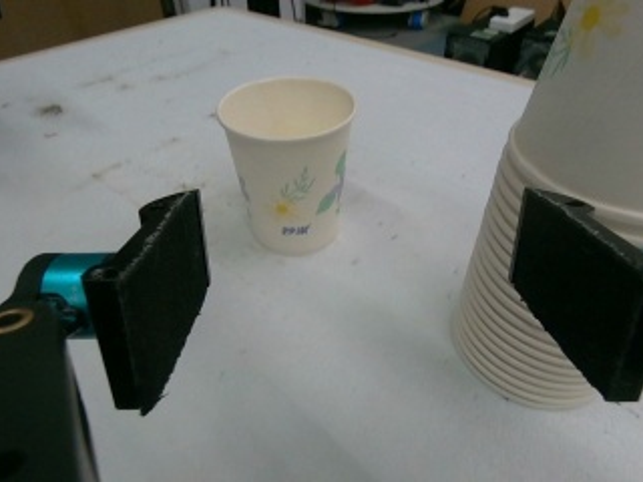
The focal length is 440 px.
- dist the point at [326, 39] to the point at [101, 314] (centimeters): 56.2
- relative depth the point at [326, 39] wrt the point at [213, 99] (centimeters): 13.7
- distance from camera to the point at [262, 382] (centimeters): 19.2
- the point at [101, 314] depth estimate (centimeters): 6.8
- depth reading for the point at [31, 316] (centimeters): 6.6
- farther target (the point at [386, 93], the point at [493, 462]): point at [386, 93]
